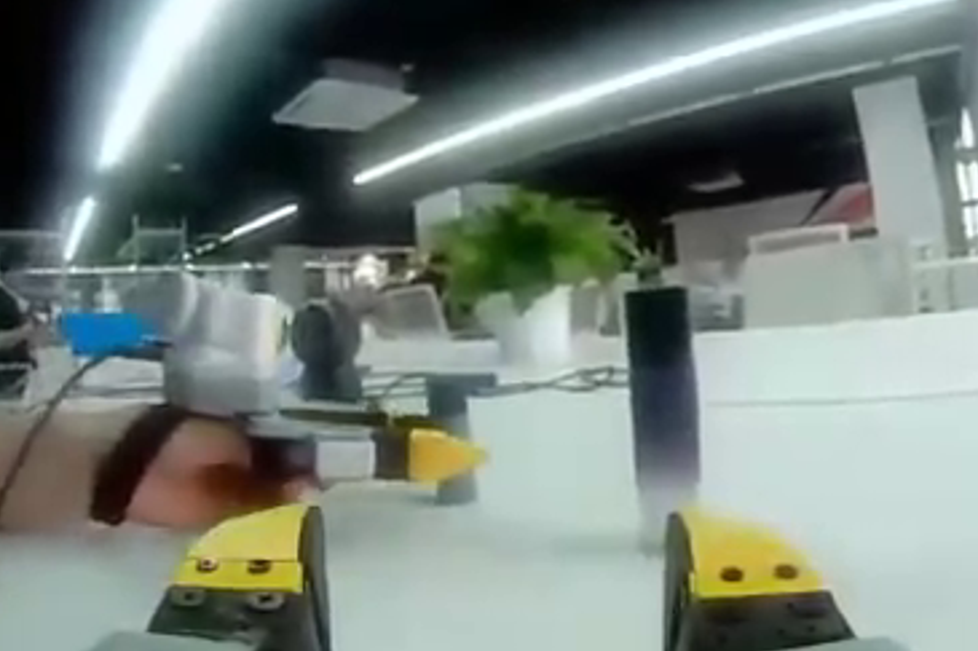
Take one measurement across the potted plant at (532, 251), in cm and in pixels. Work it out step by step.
Real size ~ 26.6 cm
Edges: (484, 323), (567, 201)
Size in pixels = sqrt((567 - 484)**2 + (323 - 201)**2) = 148 px
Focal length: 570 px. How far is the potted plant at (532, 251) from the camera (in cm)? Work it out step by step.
Distance from the camera = focal length * real size / size in pixels = 570 * 26.6 / 148 = 102.4 cm
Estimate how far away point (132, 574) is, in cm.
19.3
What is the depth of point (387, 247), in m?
5.175
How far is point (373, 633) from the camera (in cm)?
17.1
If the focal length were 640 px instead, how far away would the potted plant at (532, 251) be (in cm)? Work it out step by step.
Distance from the camera = focal length * real size / size in pixels = 640 * 26.6 / 148 = 115.0 cm
